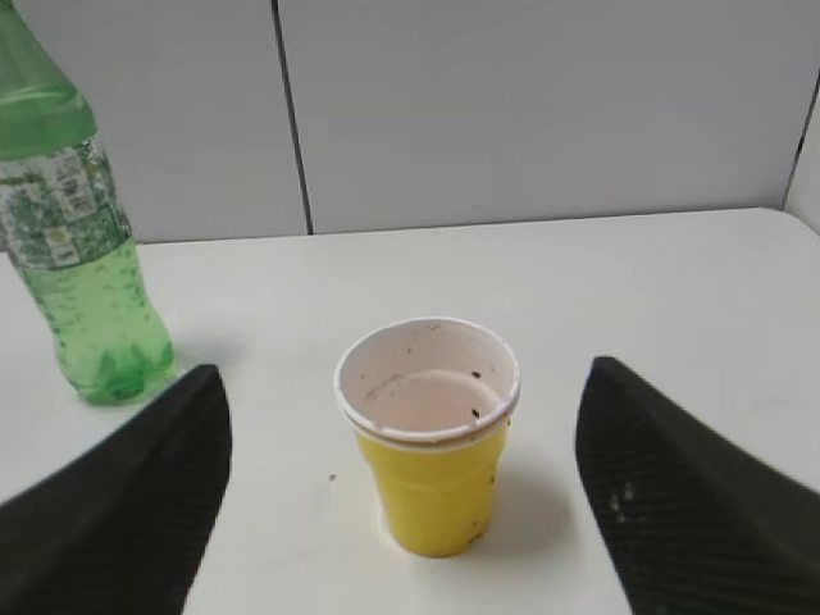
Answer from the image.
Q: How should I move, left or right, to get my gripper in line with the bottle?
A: Left.
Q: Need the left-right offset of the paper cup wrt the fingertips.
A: Right 1.2 centimetres.
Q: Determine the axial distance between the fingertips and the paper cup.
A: 13.6 centimetres.
